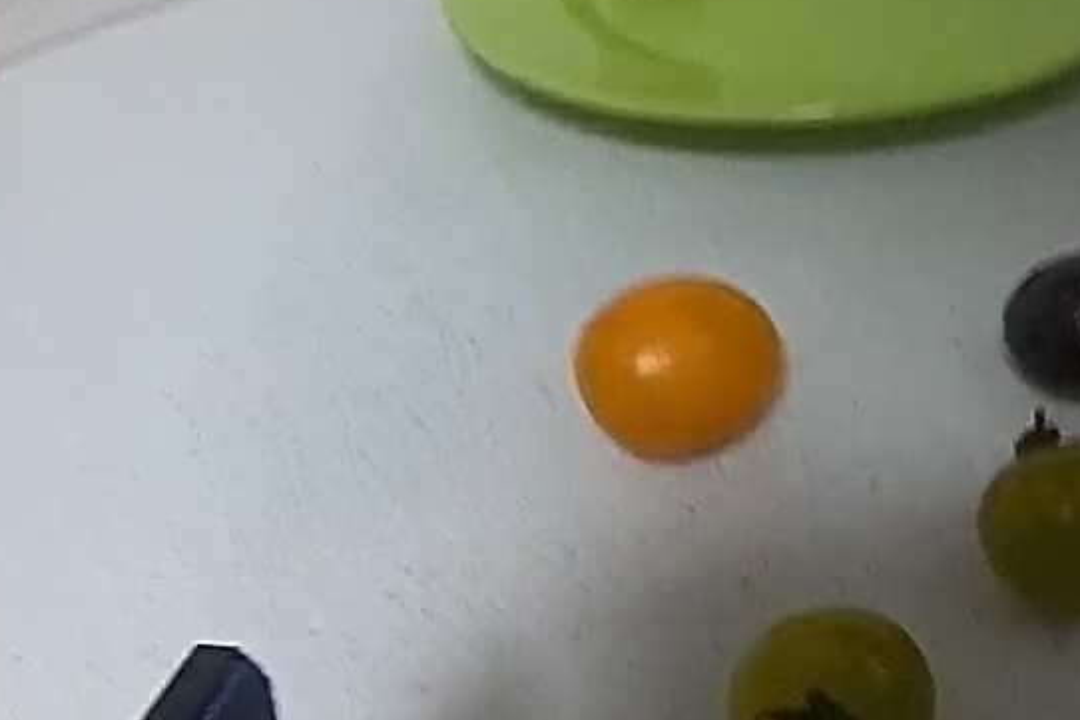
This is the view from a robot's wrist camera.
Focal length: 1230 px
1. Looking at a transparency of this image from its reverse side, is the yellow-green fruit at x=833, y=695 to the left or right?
left
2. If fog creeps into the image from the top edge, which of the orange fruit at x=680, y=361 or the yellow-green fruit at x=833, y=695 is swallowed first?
the orange fruit
